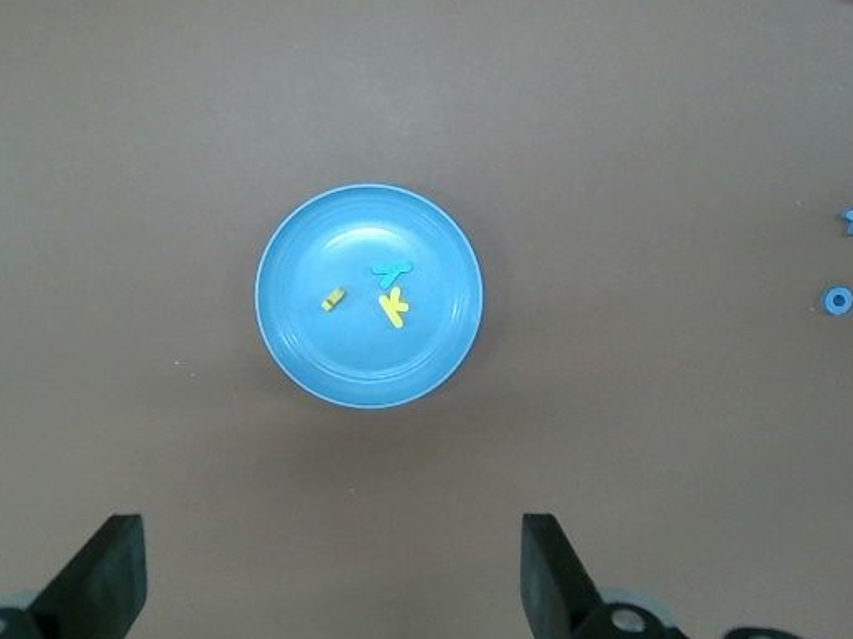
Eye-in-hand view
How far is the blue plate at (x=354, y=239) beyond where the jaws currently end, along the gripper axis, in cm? 40.9 cm
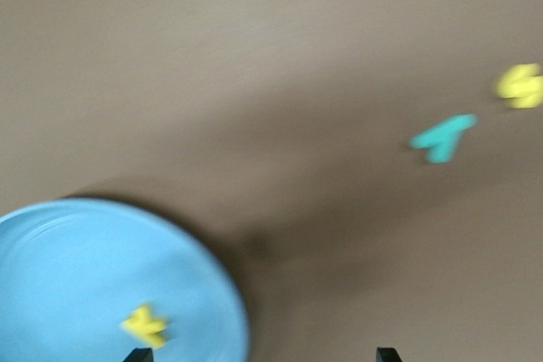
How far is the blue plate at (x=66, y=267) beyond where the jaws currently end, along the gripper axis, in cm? 9.4 cm
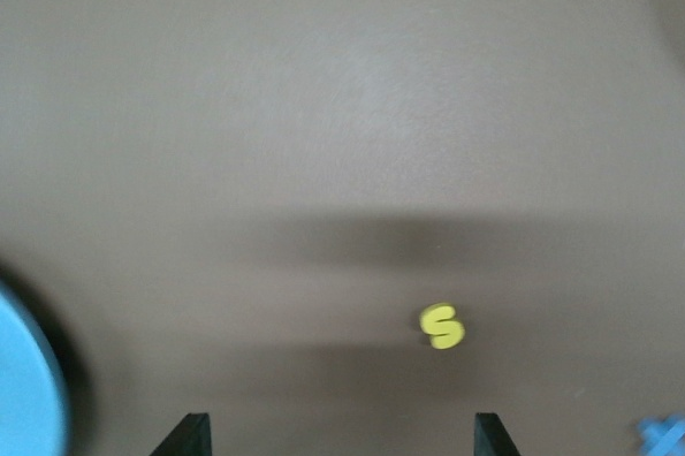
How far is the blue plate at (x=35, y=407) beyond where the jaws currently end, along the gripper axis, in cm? 9.4 cm
